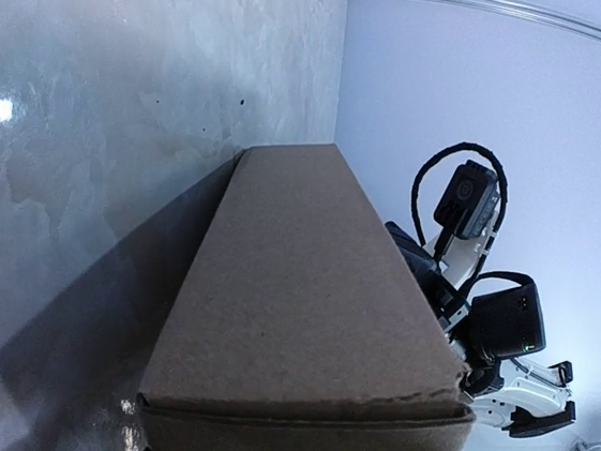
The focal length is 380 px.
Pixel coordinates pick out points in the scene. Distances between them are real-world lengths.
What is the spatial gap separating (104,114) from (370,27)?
2.514ft

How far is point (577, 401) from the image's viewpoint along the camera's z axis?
65.7cm

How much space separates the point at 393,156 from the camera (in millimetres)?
719

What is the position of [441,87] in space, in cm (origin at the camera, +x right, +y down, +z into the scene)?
(28.8, -28.1, 69.9)

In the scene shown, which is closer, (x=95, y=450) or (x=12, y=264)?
(x=12, y=264)

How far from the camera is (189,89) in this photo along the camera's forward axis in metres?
0.136

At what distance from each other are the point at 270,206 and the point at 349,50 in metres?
0.707

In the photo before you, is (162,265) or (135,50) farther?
(162,265)

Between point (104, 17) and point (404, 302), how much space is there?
4.05 inches

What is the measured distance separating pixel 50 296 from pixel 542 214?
0.816 meters

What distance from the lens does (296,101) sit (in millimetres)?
325

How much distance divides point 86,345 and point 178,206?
0.219ft

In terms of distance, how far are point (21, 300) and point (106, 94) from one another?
5.8 centimetres

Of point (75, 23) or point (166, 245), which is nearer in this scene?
point (75, 23)

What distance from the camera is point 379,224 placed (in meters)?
0.114

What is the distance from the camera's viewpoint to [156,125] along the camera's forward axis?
0.119m

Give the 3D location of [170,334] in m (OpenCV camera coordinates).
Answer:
(-0.024, 0.020, 0.065)

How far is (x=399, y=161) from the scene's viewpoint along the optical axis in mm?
718

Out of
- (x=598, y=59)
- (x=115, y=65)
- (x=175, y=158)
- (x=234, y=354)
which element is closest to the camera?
(x=234, y=354)

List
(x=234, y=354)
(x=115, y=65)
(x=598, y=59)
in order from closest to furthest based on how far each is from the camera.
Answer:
(x=234, y=354) < (x=115, y=65) < (x=598, y=59)

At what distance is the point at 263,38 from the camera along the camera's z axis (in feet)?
0.689

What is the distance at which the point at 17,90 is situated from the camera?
6.0cm

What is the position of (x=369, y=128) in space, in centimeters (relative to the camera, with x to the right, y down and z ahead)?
(13.6, -19.3, 72.5)
